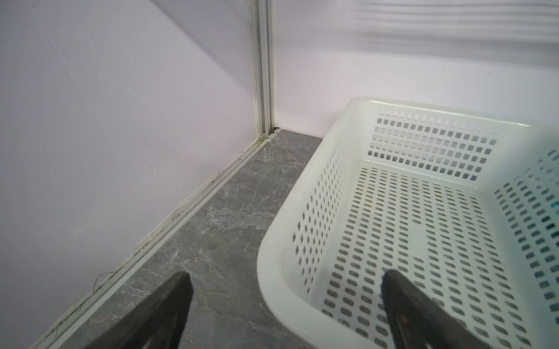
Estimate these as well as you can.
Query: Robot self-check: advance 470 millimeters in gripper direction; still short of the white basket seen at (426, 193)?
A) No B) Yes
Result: A) No
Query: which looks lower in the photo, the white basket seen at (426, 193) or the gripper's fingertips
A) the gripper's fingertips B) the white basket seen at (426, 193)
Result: A) the gripper's fingertips
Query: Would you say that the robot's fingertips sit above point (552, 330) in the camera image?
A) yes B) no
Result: A) yes
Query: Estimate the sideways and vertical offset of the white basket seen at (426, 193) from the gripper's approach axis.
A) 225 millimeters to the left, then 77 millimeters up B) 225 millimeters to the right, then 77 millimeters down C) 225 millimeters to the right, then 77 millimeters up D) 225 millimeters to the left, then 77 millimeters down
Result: B) 225 millimeters to the right, then 77 millimeters down
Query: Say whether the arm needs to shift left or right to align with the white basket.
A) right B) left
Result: A) right
